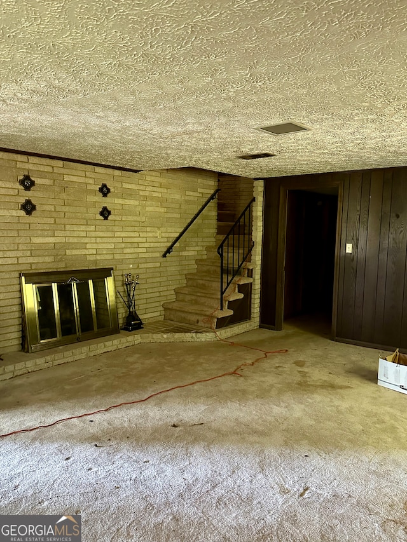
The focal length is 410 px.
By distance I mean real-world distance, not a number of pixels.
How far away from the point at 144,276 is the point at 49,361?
6.82ft

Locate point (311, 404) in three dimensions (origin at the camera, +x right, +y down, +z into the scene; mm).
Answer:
(947, 1166, 3559)

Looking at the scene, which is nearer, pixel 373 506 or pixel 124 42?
pixel 124 42

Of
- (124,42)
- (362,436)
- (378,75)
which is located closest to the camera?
(124,42)

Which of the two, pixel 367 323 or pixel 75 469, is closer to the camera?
pixel 75 469

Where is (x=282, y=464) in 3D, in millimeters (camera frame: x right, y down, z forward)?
(510, 1244, 2623)

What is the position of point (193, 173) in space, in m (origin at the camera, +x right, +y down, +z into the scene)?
(-0.17, -1.62, 6.79)

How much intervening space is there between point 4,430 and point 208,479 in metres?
1.62

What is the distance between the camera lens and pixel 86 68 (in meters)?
2.00

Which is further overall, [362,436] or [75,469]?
[362,436]

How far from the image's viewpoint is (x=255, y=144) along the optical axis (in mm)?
3734

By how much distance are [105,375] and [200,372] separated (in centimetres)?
99

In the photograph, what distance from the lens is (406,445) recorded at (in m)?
2.90

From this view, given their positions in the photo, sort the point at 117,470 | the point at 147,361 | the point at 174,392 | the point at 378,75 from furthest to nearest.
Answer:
the point at 147,361 > the point at 174,392 > the point at 117,470 > the point at 378,75

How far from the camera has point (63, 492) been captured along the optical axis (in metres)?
2.31

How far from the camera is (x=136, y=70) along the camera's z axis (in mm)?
2010

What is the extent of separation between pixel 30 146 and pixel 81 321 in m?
2.11

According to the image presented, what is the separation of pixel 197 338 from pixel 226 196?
12.3ft

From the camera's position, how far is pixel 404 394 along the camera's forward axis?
151 inches

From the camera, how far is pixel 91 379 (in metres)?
4.09

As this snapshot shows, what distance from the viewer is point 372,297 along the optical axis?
17.5ft

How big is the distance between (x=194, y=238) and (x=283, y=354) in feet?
8.91

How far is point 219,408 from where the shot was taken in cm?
344
